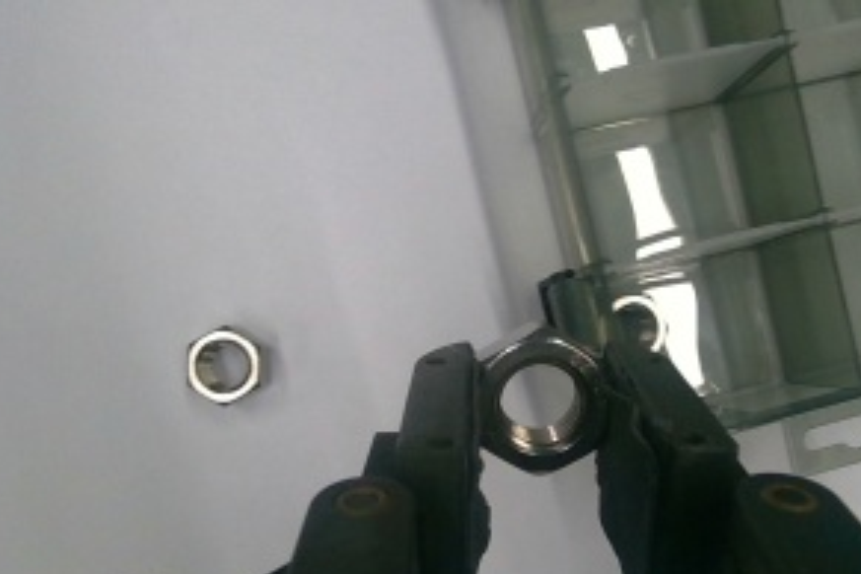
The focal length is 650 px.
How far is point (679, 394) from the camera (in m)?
0.084
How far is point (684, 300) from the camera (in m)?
0.208
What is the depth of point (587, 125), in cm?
20.2
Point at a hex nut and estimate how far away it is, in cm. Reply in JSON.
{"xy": [208, 383], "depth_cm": 18.6}
